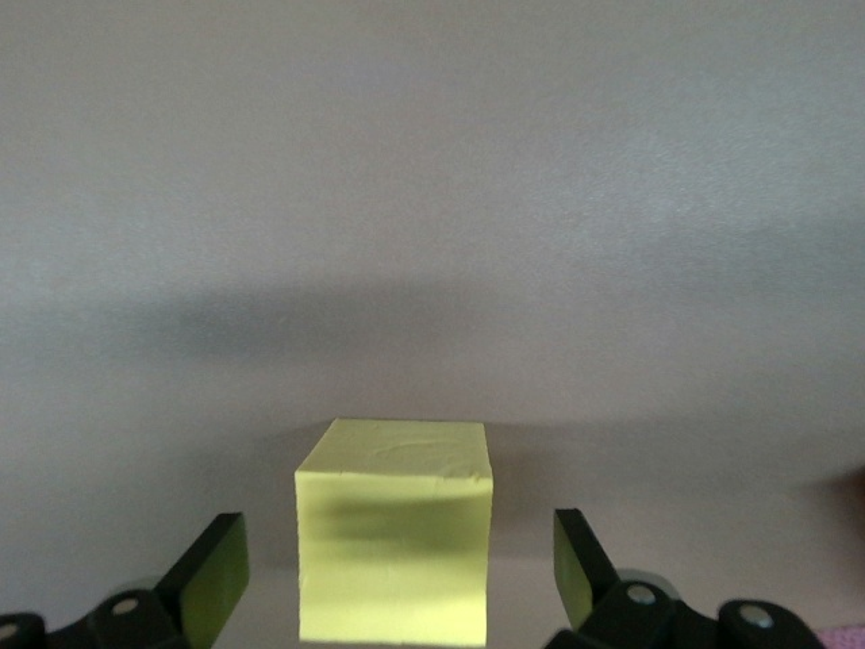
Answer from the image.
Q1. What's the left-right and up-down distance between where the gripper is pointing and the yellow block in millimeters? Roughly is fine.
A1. Left by 2 mm and up by 7 mm

